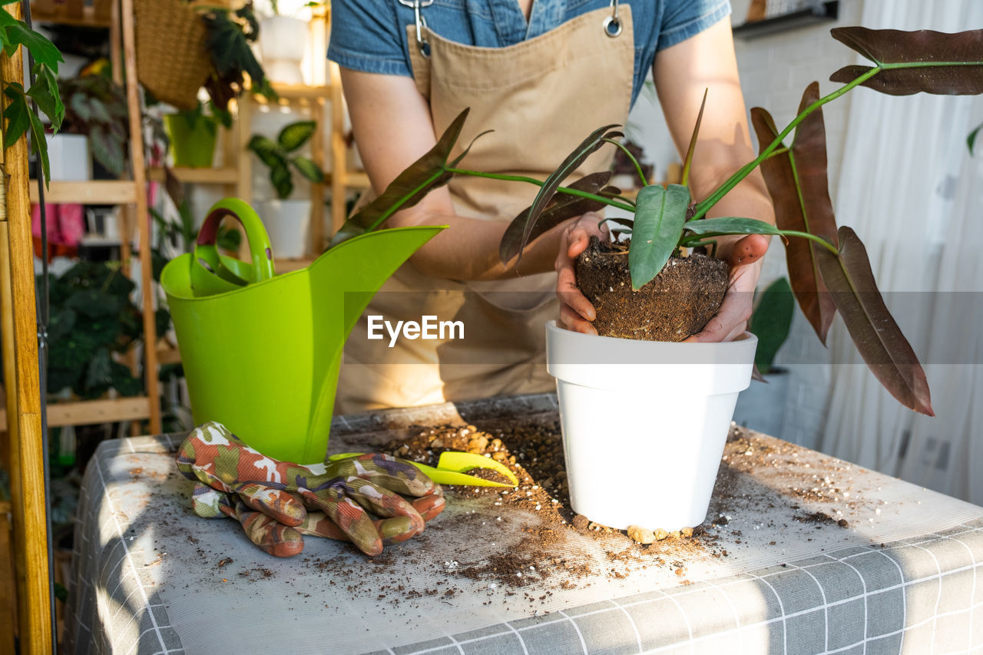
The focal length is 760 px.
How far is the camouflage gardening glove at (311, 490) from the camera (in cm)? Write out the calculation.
Edge pixels: (176, 462), (440, 512)
Actual size ~ 21.4 cm
Size in pixels = sqrt((440 - 176)**2 + (512 - 462)**2) = 269 px
Depth = focal length * actual size / size in pixels = 760 * 21.4 / 269 = 60.5 cm
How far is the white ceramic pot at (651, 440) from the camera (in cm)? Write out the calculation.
Edge pixels: (547, 371), (752, 371)
Actual size ~ 15.4 cm
Size in pixels = 752 - 547 = 205 px
Depth = focal length * actual size / size in pixels = 760 * 15.4 / 205 = 57.1 cm
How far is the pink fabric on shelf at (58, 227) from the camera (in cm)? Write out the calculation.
Edge pixels: (32, 225), (85, 225)
Actual size ~ 14.1 cm
Size in pixels = 85 - 32 = 53 px
Depth = focal length * actual size / size in pixels = 760 * 14.1 / 53 = 202.2 cm
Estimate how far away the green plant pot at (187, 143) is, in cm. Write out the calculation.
Edge pixels: (182, 112), (182, 167)
Actual size ~ 16.8 cm
Size in pixels = 167 - 112 = 55 px
Depth = focal length * actual size / size in pixels = 760 * 16.8 / 55 = 232.1 cm
